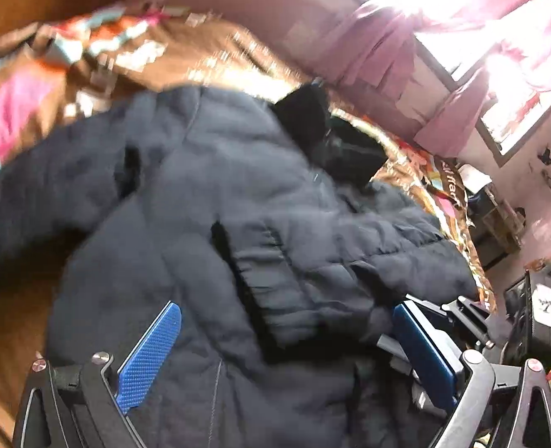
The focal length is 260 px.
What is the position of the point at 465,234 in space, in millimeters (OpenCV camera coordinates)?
(917, 45, 1003)

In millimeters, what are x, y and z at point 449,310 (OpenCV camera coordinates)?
(127, 63, 150)

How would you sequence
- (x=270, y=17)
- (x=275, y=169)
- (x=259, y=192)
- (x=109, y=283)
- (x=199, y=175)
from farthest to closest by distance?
(x=270, y=17)
(x=275, y=169)
(x=259, y=192)
(x=199, y=175)
(x=109, y=283)

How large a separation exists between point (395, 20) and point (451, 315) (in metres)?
1.236

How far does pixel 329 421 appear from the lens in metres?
0.149

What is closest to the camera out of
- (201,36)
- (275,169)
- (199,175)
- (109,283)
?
(109,283)

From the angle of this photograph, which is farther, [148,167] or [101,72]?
[101,72]

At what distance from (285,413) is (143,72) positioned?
461 millimetres

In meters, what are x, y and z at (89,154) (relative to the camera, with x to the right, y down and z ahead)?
(-0.136, -0.051, 0.147)

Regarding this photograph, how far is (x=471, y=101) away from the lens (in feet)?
3.356

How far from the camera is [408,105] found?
3.747 ft

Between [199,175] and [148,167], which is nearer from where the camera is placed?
[148,167]

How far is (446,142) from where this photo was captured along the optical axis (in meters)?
1.208

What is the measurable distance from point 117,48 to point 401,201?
675 mm

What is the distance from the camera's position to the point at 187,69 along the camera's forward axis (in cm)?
40.1

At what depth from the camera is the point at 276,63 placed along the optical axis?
75.8cm

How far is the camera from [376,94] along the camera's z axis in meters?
1.099

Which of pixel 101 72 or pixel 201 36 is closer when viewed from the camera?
pixel 101 72

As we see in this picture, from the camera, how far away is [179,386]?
0.386 feet

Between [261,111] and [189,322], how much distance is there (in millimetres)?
292

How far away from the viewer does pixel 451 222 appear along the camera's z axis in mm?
957

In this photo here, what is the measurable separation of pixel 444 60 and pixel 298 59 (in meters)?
0.837

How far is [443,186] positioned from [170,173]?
4.386 ft
